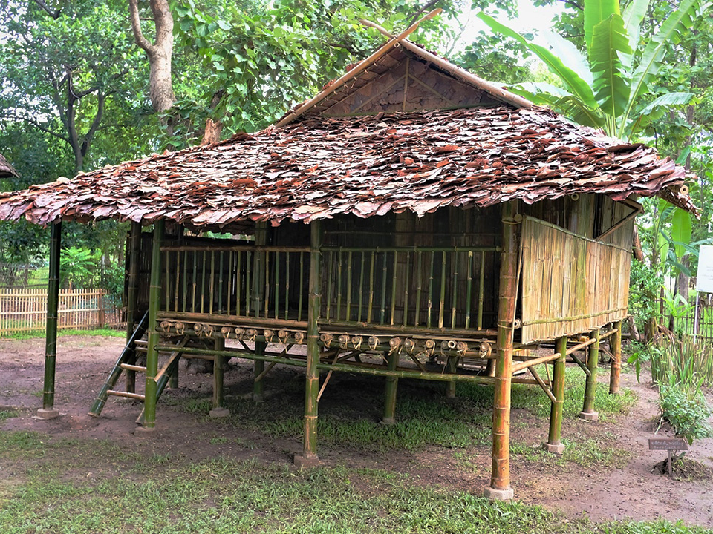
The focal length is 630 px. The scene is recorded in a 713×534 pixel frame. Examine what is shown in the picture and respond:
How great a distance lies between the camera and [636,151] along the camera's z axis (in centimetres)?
527

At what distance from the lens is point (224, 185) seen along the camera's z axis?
6.53 meters

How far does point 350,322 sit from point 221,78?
268 inches

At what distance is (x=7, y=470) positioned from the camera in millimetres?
6583

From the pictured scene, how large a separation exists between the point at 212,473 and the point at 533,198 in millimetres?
4219

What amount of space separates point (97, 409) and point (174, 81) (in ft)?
47.5

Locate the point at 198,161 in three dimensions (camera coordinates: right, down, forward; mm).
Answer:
(-1969, -1323, 8001)

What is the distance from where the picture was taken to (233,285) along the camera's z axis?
906 cm

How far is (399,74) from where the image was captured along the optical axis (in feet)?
28.5

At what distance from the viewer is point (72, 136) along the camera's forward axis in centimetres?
2340

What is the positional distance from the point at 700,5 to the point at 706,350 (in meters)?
6.36

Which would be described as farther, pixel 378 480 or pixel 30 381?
pixel 30 381

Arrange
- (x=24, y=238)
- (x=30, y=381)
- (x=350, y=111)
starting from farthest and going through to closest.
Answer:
(x=24, y=238)
(x=30, y=381)
(x=350, y=111)

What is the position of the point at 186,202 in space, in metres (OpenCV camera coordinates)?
(-1.69, -0.65, 6.40)

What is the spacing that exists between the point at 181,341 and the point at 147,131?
375 inches

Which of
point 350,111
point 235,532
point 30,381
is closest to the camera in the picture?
point 235,532

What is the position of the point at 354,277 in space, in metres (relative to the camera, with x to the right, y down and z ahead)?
(-0.02, 0.13, 7.38)

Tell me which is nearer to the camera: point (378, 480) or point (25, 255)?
point (378, 480)

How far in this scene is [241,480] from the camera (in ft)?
20.8

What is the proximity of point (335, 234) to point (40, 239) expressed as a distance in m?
17.7

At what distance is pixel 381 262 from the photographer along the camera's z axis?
715cm

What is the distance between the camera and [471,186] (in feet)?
16.9
